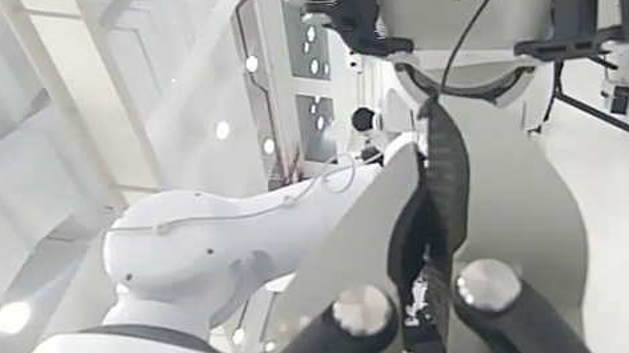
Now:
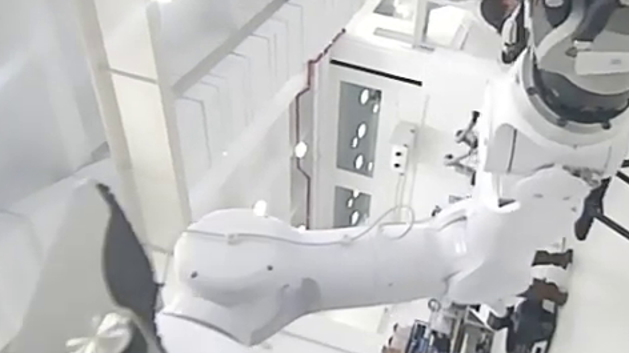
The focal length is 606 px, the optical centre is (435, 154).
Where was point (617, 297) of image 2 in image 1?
[585, 178]
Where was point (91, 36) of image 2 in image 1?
out of view
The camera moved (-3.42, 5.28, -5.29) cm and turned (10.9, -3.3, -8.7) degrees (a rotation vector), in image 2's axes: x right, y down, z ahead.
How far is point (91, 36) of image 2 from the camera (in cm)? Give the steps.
Match in image 1: out of view, so can't triangulate
Depth ~ 437.9 cm
